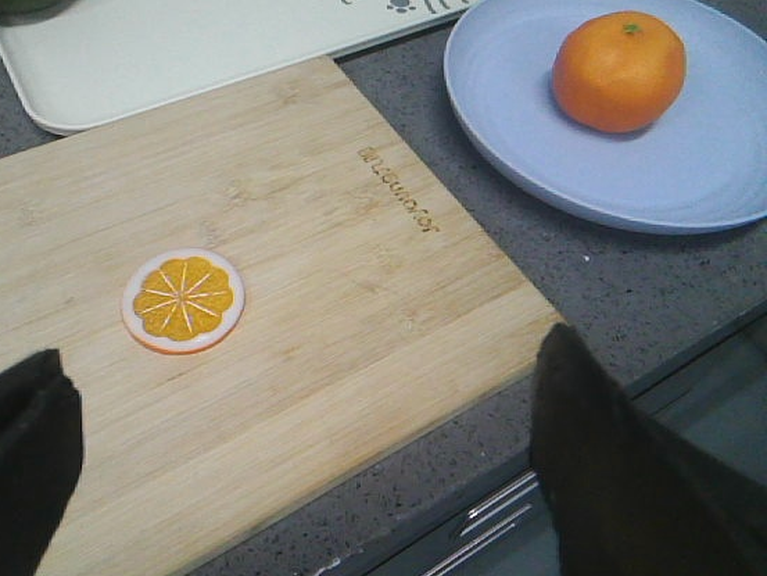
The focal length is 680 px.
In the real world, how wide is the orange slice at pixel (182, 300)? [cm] Approximately 6 cm.
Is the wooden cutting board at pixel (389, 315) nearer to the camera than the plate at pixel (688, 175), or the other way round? The wooden cutting board.
